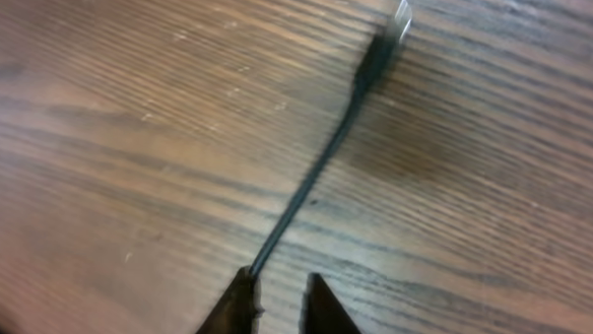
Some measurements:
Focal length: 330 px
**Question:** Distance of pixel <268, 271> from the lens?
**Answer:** From the lens, pixel <268, 271> is about 15.8 centimetres away.

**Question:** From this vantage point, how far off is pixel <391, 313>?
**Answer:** By my estimate, pixel <391, 313> is 14.6 centimetres from the camera.

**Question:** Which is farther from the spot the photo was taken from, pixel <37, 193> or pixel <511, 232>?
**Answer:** Measured from the camera, the farther of pixel <37, 193> and pixel <511, 232> is pixel <37, 193>.

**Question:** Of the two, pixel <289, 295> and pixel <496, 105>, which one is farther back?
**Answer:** When pixel <289, 295> and pixel <496, 105> are compared by camera distance, the farther is pixel <289, 295>.

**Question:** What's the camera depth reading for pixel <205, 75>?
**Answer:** The camera's distance to pixel <205, 75> comes out to 14.3 centimetres.

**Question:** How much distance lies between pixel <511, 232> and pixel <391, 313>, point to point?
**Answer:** The actual distance between pixel <511, 232> and pixel <391, 313> is close to 5.9 centimetres.

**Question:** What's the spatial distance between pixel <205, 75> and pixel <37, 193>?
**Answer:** Between pixel <205, 75> and pixel <37, 193>, the distance is 13.8 centimetres.

